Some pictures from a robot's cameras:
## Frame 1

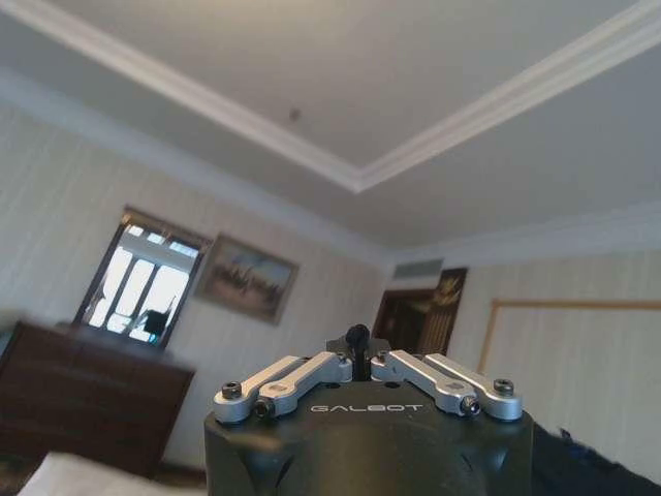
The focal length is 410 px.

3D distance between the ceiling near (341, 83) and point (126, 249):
2.13 metres
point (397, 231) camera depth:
3.54 metres
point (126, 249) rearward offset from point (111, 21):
0.98 metres
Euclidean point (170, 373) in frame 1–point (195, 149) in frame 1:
1.69 metres
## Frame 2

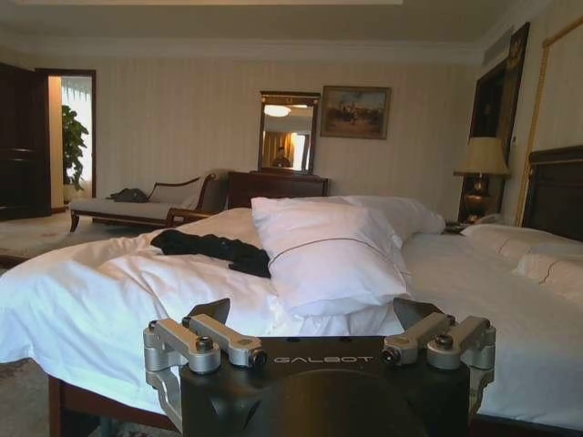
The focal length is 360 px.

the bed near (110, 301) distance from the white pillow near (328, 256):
0.58 metres
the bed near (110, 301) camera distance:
0.93 metres
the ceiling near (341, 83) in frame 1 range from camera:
2.08 metres
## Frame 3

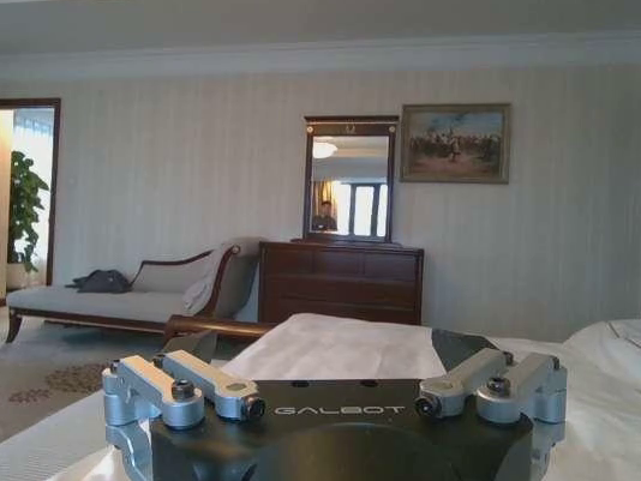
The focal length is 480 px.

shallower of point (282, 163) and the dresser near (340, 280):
the dresser near (340, 280)
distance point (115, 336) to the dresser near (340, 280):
1.90 metres
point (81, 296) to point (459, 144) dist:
2.97 metres
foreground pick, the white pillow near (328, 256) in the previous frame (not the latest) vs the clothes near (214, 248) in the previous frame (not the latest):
the white pillow
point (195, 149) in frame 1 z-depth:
3.17 metres
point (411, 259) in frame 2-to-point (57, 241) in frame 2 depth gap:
2.07 metres
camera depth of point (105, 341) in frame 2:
0.90 metres
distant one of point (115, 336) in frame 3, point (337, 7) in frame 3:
point (115, 336) in frame 3
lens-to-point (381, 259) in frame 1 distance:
4.12 metres
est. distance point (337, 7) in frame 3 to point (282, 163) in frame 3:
1.21 metres
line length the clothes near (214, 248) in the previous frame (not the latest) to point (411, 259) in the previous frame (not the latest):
0.89 metres
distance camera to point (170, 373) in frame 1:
2.81 metres
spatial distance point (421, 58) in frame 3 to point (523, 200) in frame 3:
1.30 metres
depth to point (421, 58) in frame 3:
3.55 metres
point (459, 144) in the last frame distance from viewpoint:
3.52 metres
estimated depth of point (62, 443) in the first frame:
2.53 metres
